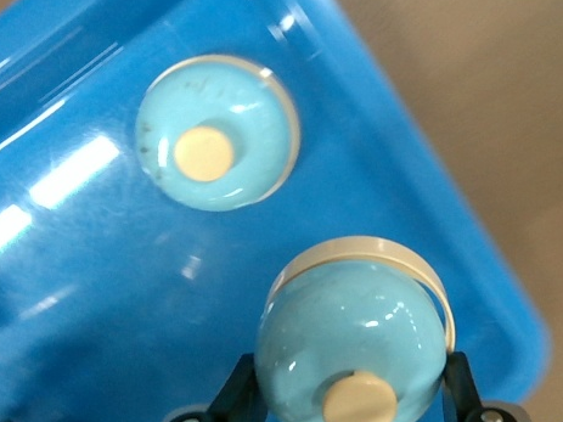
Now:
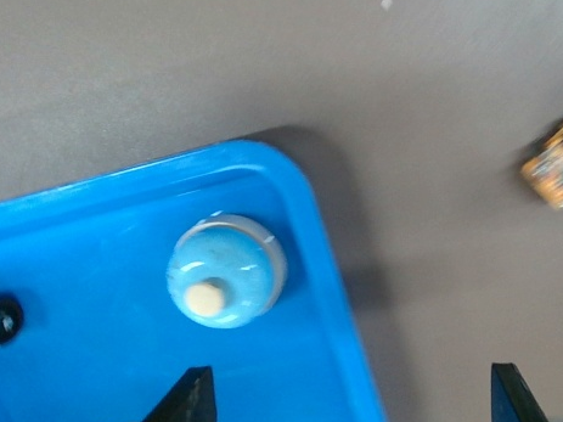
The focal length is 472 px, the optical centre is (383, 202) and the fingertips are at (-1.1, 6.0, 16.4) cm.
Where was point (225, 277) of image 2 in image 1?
[223, 114]
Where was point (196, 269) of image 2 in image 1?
[177, 117]
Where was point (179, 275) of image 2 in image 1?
[155, 138]
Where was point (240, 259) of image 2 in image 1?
[234, 87]
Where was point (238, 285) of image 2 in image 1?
[246, 122]
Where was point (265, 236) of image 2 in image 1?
[259, 69]
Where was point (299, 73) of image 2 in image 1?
out of view
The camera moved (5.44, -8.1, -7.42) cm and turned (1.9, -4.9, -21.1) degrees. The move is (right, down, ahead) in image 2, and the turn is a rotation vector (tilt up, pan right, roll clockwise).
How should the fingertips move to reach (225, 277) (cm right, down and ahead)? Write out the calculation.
Match in image 1: (223, 114)
Lens distortion: small
Without the rotation = (223, 114) rotated by (-1.9, 4.9, 21.1) degrees = (305, 89)
Parallax in y = 89 - 277 = -188 px
Pixels from centre = 89 - 202 = -113 px
Depth = (focal length * move down - pixels from centre * move ahead) / parallax = (472 * (-8.1) - (-113) * (-7.42)) / (-188) = (-3823.2 - 838.46) / (-188) = -4661.66 / (-188) = 24.8 cm
Right of the camera = (x - centre x) * depth / focal length = (225 - 383) * 24.8 / 472 = -8.3 cm
Down from the camera = (y - centre y) * depth / focal length = (277 - 202) * 24.8 / 472 = 3.9 cm
From the fingertips = (right, down, depth) - fingertips = (-8.3, 3.9, 24.8) - (-1.1, 6.0, 16.4) = (-7.2, -2.1, 8.4) cm
Between the fingers? no
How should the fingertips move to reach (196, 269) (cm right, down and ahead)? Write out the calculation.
Match in image 1: (177, 117)
Lens distortion: small
Without the rotation = (177, 117) rotated by (-1.9, 4.9, 21.1) degrees = (263, 76)
Parallax in y = 76 - 269 = -193 px
Pixels from centre = 76 - 202 = -126 px
Depth = (focal length * move down - pixels from centre * move ahead) / parallax = (472 * (-8.1) - (-126) * (-7.42)) / (-193) = (-3823.2 - 934.92) / (-193) = -4758.12 / (-193) = 24.7 cm
Right of the camera = (x - centre x) * depth / focal length = (196 - 383) * 24.7 / 472 = -9.8 cm
Down from the camera = (y - centre y) * depth / focal length = (269 - 202) * 24.7 / 472 = 3.5 cm
From the fingertips = (right, down, depth) - fingertips = (-9.8, 3.5, 24.7) - (-1.1, 6.0, 16.4) = (-8.7, -2.5, 8.3) cm
Between the fingers? no
